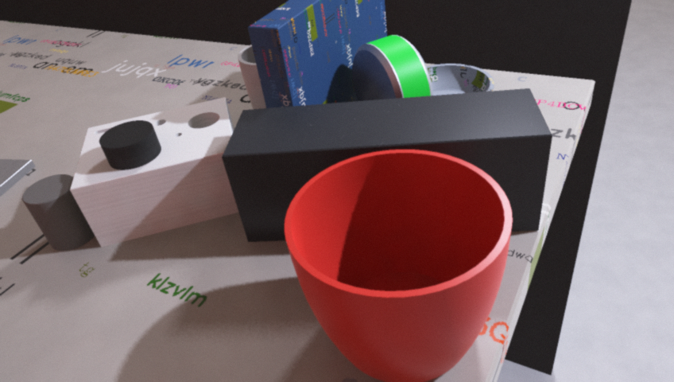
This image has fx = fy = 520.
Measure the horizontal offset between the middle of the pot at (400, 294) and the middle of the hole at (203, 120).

around 22.6 cm

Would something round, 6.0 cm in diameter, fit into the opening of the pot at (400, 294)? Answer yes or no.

yes

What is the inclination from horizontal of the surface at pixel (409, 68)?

around 47°

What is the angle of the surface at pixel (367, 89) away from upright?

around 0°

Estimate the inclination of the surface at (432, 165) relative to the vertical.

around 1°

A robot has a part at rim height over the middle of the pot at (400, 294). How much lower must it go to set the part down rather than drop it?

around 8.2 cm

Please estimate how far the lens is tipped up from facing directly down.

around 53°

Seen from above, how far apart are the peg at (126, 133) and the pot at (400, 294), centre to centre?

around 22.8 cm

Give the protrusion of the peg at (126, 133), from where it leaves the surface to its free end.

around 1.9 cm

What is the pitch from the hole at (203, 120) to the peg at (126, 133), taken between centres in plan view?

around 6.2 cm

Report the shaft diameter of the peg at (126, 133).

around 3.9 cm

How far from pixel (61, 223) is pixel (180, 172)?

around 9.8 cm

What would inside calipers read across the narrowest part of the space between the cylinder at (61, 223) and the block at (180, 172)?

around 0.5 cm

